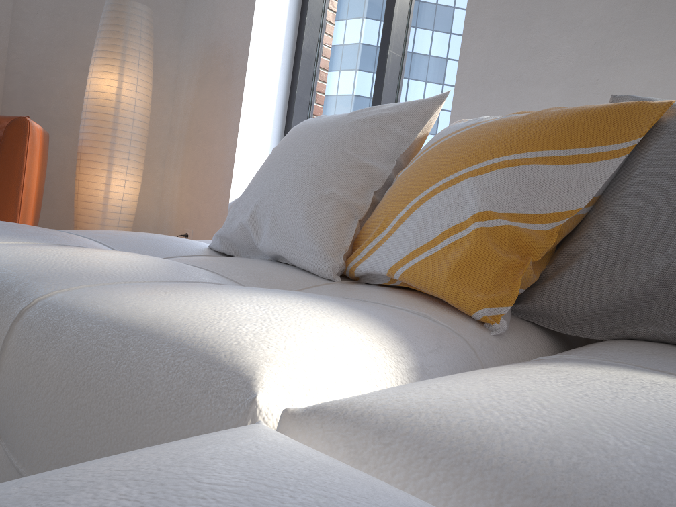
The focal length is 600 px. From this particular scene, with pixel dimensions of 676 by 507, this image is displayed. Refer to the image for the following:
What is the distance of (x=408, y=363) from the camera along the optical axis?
629 millimetres

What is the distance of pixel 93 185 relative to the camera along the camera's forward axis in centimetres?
314

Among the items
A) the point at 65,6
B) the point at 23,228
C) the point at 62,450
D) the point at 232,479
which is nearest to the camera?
the point at 232,479

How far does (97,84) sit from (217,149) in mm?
696

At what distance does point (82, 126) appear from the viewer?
3162 mm

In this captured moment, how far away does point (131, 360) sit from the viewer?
547 mm

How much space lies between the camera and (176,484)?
23 cm

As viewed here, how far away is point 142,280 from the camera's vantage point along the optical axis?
2.72 ft

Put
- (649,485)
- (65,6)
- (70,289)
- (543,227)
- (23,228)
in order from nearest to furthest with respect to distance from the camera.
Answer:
1. (649,485)
2. (70,289)
3. (543,227)
4. (23,228)
5. (65,6)

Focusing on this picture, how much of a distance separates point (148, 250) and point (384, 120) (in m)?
0.61

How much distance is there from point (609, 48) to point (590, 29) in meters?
0.10

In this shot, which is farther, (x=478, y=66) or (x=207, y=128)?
(x=207, y=128)

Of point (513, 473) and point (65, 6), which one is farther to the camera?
point (65, 6)

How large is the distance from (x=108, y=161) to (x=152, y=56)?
2.09 feet

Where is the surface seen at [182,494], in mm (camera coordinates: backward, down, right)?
(-218, 88, -57)

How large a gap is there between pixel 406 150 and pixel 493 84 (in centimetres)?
119

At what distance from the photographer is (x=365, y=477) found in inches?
11.0

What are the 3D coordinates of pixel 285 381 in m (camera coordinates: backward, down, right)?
(-0.49, 0.10, -0.04)

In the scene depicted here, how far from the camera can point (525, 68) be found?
223 centimetres

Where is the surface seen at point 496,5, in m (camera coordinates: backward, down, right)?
(-2.31, -0.96, 0.62)

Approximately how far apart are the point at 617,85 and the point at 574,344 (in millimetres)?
1357

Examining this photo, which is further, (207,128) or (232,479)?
(207,128)

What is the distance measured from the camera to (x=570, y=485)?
0.33 m
